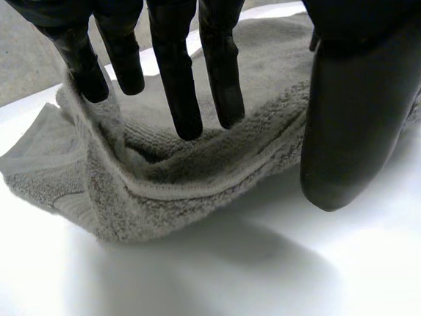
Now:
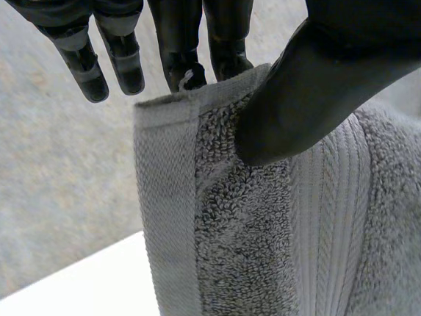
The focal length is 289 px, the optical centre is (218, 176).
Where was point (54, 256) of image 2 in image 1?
out of view
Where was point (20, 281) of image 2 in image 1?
out of view
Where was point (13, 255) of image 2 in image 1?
out of view
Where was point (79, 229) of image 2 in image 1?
out of view
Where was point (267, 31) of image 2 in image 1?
out of view
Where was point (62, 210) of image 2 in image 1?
out of view
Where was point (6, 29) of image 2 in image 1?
out of view
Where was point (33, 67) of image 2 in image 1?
out of view
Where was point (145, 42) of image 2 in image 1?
out of view
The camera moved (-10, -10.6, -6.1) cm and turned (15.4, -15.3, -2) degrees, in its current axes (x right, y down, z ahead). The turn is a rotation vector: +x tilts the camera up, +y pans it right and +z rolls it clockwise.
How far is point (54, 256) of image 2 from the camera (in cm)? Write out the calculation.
In image 1: out of view, so can't triangulate
Depth by eye ≈ 66.3 cm
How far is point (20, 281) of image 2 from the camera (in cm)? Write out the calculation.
In image 1: out of view, so can't triangulate
Depth by eye ≈ 63.7 cm
